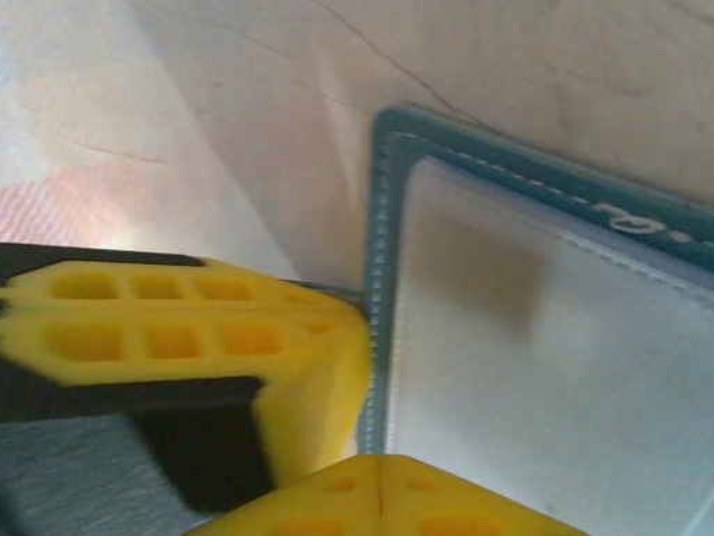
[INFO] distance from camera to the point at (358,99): 93 mm
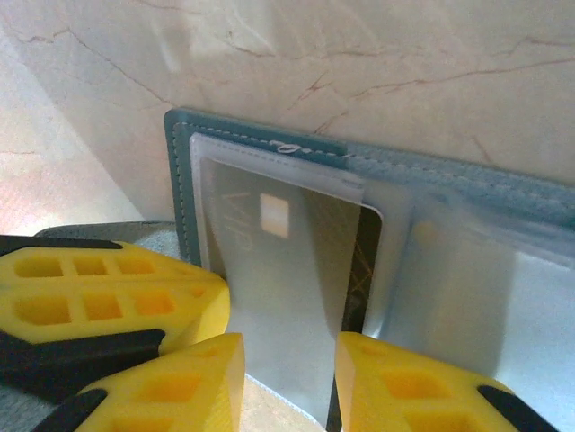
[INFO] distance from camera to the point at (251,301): 114 mm
